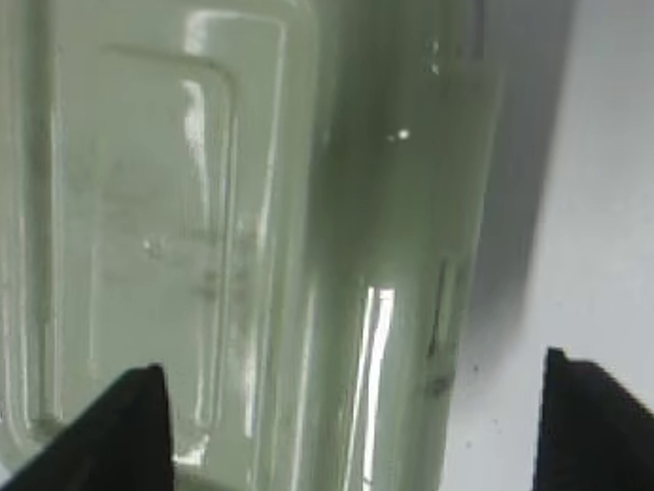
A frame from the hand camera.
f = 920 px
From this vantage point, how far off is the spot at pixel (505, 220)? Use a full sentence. The range from the camera to the spot at pixel (505, 220) is 204 mm.
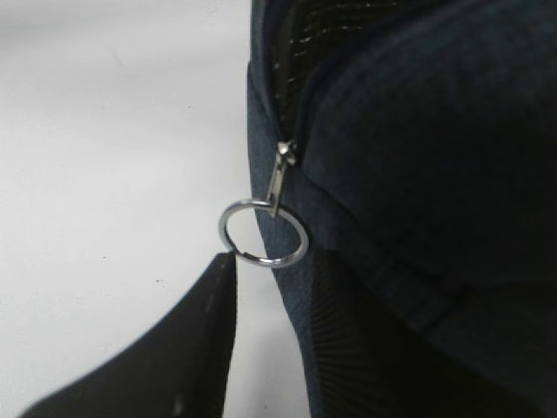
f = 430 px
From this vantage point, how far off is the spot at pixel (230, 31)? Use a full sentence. The range from the camera to the spot at pixel (230, 31) is 390 mm.
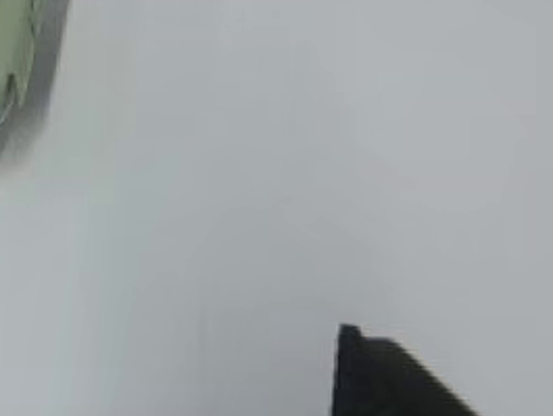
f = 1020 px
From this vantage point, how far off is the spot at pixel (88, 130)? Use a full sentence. The range from the camera to the spot at pixel (88, 130) is 406 mm.
